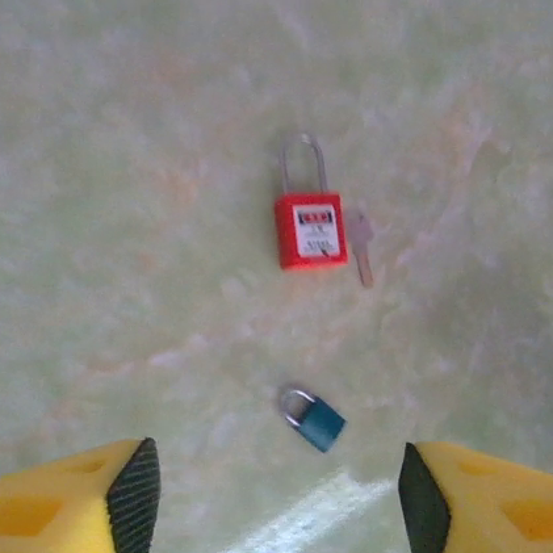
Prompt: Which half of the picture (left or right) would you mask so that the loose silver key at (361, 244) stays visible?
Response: left

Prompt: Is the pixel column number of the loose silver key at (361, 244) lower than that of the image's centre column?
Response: no

